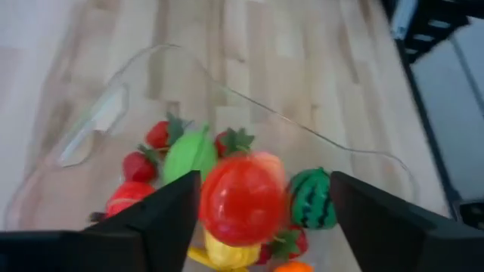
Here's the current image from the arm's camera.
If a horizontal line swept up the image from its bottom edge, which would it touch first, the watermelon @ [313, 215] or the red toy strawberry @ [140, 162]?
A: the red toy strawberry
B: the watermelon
B

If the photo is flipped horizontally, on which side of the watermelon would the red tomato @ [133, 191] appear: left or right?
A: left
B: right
B

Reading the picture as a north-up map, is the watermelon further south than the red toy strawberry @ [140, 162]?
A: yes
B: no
A

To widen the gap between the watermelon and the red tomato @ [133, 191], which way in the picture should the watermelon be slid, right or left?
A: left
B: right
B

